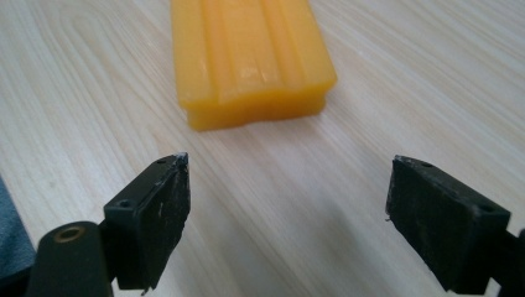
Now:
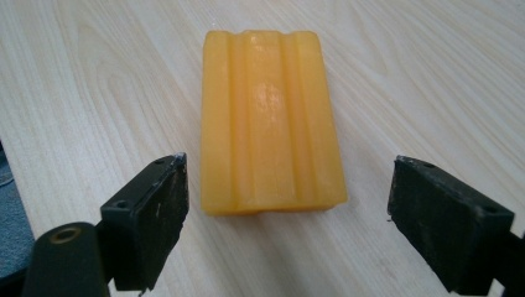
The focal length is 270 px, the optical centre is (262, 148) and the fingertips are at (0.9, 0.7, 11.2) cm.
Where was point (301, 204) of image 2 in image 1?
[287, 89]
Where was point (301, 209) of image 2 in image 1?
[290, 105]
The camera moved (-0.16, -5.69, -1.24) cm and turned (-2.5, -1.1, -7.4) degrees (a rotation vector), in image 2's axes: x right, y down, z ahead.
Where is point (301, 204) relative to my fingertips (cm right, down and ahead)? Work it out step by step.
Same point in image 1: (287, 89)
Lens distortion: small
Corrected for the turn = (287, 89) rotated by (2.5, 1.1, 7.4) degrees = (301, 81)
Disparity in y = 81 − 204 = -123 px
Pixels from centre = 81 − 148 = -67 px
Depth = (focal length × move down − pixels from centre × move ahead) / disparity = (270 × (-5.69) − (-67) × (-1.24)) / (-123) = (-1536.3 − 83.08) / (-123) = -1619.38 / (-123) = 13.2 cm
Right of the camera = (x − centre x) × depth / focal length = (301 − 262) × 13.2 / 270 = 1.9 cm
Down from the camera = (y − centre y) × depth / focal length = (204 − 148) × 13.2 / 270 = 2.7 cm
From the fingertips = (right, down, depth) − fingertips = (1.9, 2.7, 13.2) − (0.9, 0.7, 11.2) = (1.0, 2.0, 2.0) cm
Between the fingers? no
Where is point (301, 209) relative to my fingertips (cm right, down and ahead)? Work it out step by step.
Same point in image 1: (290, 105)
Lens distortion: small
Corrected for the turn = (290, 105) rotated by (2.5, 1.1, 7.4) degrees = (302, 97)
Disparity in y = 97 − 209 = -112 px
Pixels from centre = 97 − 148 = -51 px
Depth = (focal length × move down − pixels from centre × move ahead) / disparity = (270 × (-5.69) − (-51) × (-1.24)) / (-112) = (-1536.3 − 63.24) / (-112) = -1599.54 / (-112) = 14.3 cm
Right of the camera = (x − centre x) × depth / focal length = (301 − 262) × 14.3 / 270 = 2.1 cm
Down from the camera = (y − centre y) × depth / focal length = (209 − 148) × 14.3 / 270 = 3.2 cm
From the fingertips = (right, down, depth) − fingertips = (2.1, 3.2, 14.3) − (0.9, 0.7, 11.2) = (1.2, 2.5, 3.1) cm
Between the fingers? no
